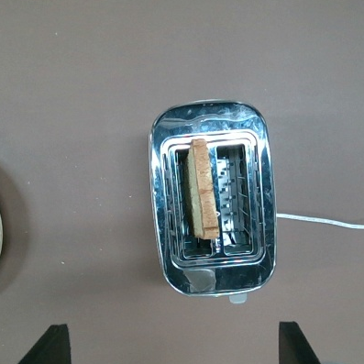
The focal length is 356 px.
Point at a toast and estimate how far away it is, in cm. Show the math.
Pixel: (203, 188)
Endpoints: (193, 139), (207, 240)
Span in the image = sqrt((207 - 193)^2 + (240 - 139)^2) = 102 px
Real span ≈ 10.8 cm
Depth = focal length * real span / span in the image = 356 * 10.8 / 102 = 37.7 cm
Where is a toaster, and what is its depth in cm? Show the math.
Pixel: (214, 277)
Endpoints: (207, 101), (219, 296)
Span in the image = sqrt((219 - 207)^2 + (296 - 101)^2) = 195 px
Real span ≈ 25.0 cm
Depth = focal length * real span / span in the image = 356 * 25.0 / 195 = 45.6 cm
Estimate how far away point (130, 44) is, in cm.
60.4
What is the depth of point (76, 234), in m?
0.635
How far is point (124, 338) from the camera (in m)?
0.652
